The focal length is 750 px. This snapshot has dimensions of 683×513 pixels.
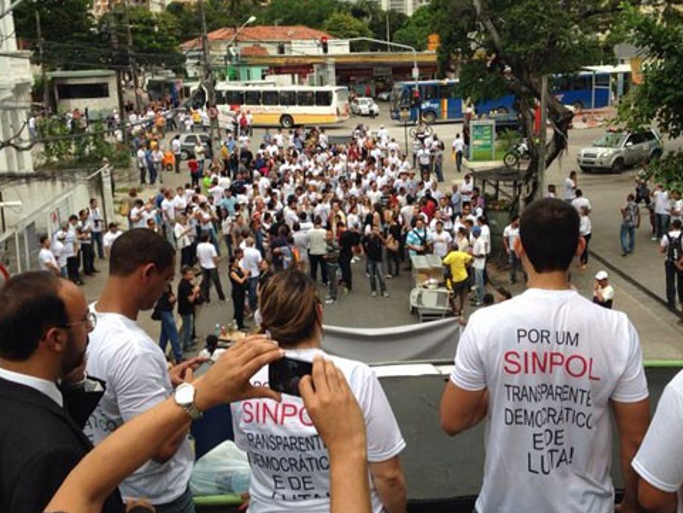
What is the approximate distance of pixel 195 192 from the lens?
22.2 m

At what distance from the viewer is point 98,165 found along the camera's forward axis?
2371cm

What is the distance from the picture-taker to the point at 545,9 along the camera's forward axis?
17950 mm

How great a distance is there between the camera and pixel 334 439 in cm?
168

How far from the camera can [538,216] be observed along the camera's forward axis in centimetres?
279

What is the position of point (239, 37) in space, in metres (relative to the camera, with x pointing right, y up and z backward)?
(-9.89, 21.20, -73.16)

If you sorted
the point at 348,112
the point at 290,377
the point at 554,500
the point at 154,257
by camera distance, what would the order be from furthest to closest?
the point at 348,112, the point at 154,257, the point at 554,500, the point at 290,377

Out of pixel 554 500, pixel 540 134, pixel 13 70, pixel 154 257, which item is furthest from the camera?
pixel 13 70

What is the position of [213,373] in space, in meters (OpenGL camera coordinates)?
(-0.33, -0.30, -1.94)

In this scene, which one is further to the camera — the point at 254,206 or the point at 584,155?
the point at 584,155

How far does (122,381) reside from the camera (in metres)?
2.99

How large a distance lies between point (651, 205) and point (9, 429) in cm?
1970

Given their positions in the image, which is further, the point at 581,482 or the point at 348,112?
the point at 348,112

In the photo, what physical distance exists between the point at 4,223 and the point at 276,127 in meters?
31.5

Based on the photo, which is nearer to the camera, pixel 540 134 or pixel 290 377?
pixel 290 377

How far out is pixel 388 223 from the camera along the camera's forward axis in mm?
17194

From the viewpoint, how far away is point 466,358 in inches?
106

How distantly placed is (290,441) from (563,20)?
17.3m

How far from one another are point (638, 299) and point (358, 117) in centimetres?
4159

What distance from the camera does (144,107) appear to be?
5904 cm

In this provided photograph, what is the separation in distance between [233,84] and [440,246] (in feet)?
114

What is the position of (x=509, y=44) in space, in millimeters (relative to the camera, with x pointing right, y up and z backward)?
(4152, 5245, -18406)

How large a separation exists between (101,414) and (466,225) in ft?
43.3
